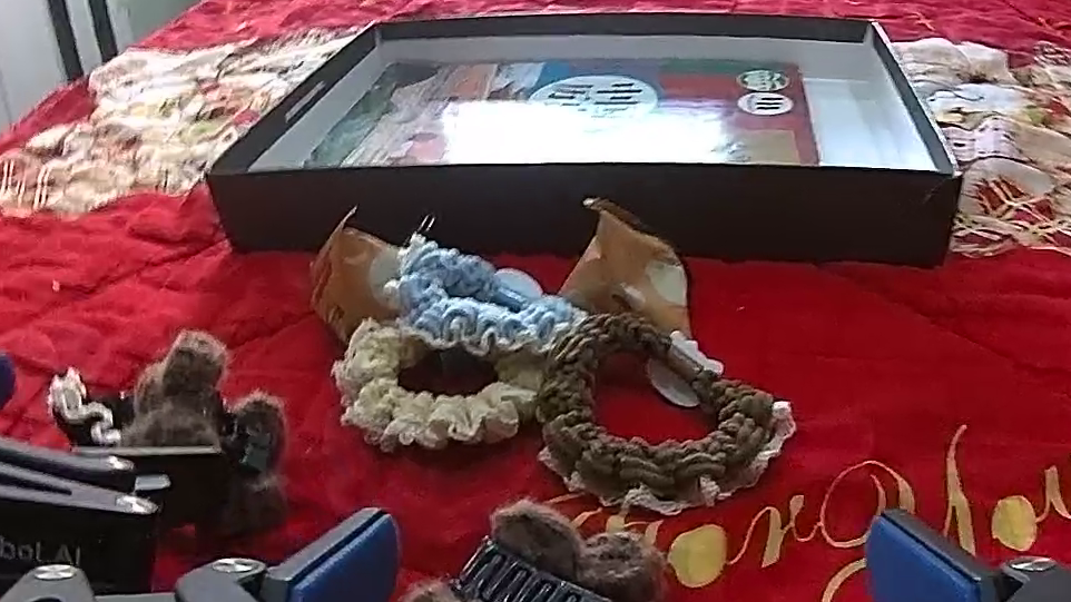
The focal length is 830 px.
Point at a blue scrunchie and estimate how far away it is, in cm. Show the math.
Position in the image: (458, 302)
Edge pixels: (399, 280), (557, 338)
Apparent span = sqrt((557 - 399)**2 + (338 - 280)**2) = 168 px
Actual span ~ 5.4 cm
Depth = focal length * actual span / apparent span = 830 * 5.4 / 168 = 26.7 cm
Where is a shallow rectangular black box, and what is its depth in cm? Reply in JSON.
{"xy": [724, 210], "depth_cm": 31.8}
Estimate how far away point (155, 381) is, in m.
0.205
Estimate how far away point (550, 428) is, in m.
0.231
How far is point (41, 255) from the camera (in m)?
0.357
